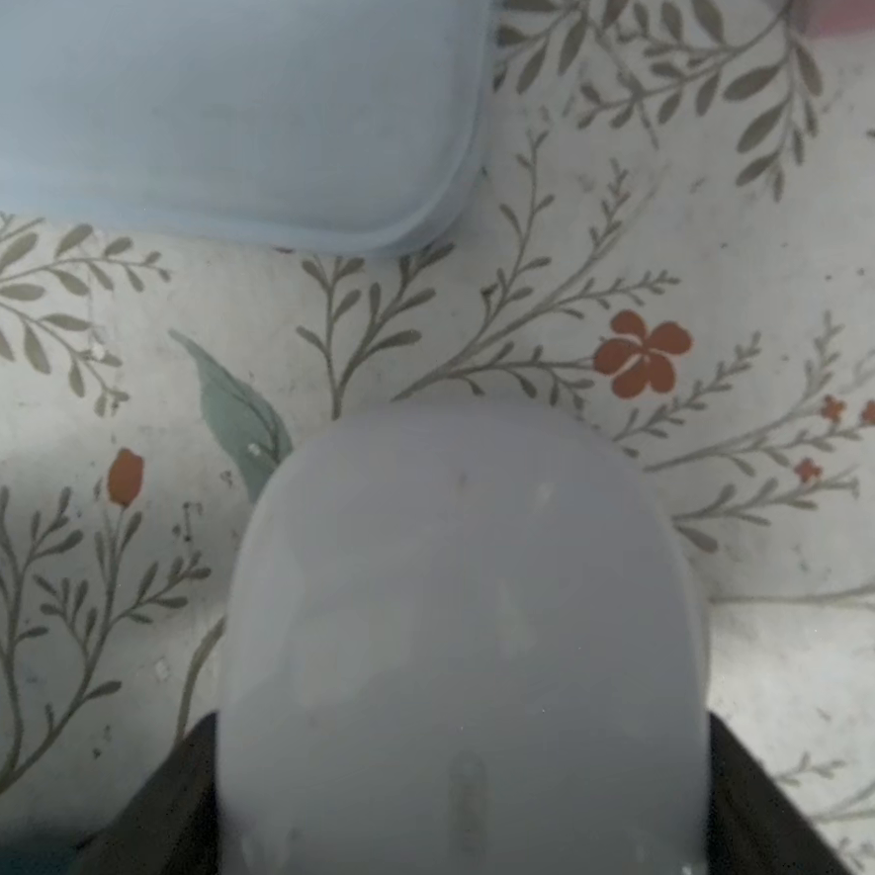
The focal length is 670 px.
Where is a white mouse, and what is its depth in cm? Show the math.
Position in the image: (491, 863)
Opposite edges: (221, 686), (705, 686)
Size in the image = 705 − 221 = 484 px
True size ≈ 5.5 cm
Distance = focal length × true size / size in the image = 670 × 5.5 / 484 = 7.6 cm
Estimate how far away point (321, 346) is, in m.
0.12
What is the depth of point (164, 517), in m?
0.12
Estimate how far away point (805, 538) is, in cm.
11.3
